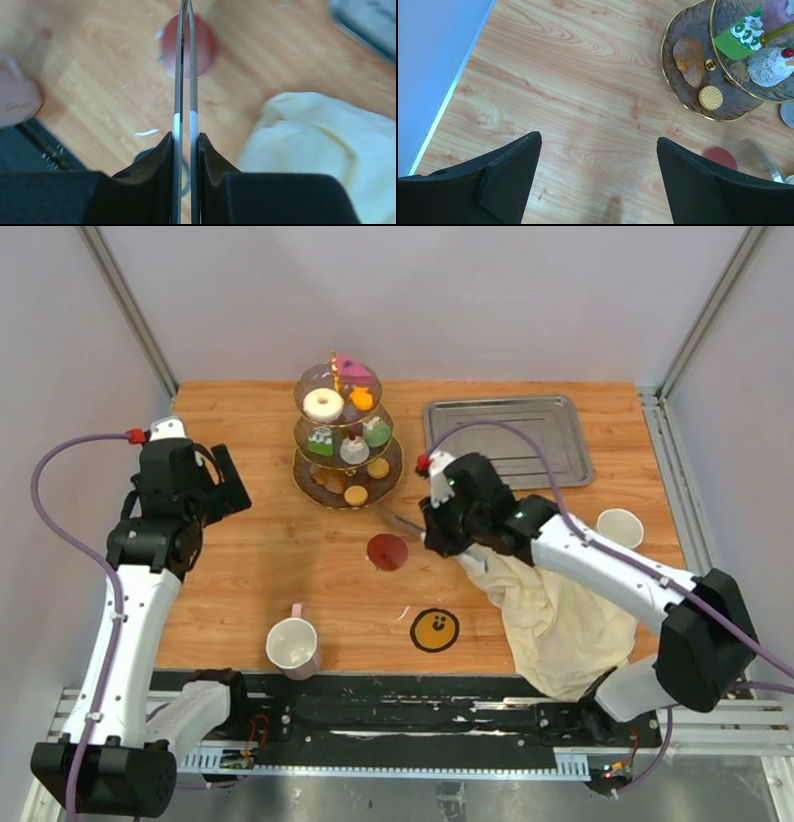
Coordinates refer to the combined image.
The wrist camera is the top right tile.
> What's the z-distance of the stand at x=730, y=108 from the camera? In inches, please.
Somewhere near 15.6 in.
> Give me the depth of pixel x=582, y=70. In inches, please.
It's 15.1 in away.
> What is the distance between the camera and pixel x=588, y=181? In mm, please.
Maybe 370 mm.
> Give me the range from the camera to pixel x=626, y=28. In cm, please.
The camera is 40.1 cm from pixel x=626, y=28.
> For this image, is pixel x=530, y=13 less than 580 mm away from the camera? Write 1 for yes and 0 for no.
1
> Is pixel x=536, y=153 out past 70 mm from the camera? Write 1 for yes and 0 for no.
1
